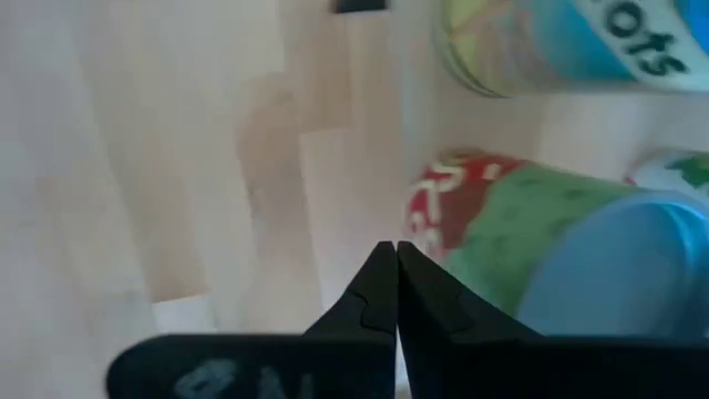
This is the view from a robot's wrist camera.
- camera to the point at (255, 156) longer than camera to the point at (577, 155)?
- yes
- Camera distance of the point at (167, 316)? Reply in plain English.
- Looks like 12.1 inches.
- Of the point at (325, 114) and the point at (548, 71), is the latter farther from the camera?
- no
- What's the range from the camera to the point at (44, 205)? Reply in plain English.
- Maybe 10.5 inches.
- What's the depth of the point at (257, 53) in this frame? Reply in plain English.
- Its depth is about 10.6 inches.
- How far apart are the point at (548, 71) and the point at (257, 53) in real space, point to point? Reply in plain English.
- Roughly 8.7 inches in a straight line.
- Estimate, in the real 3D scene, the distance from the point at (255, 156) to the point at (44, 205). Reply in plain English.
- Looks like 6.2 inches.
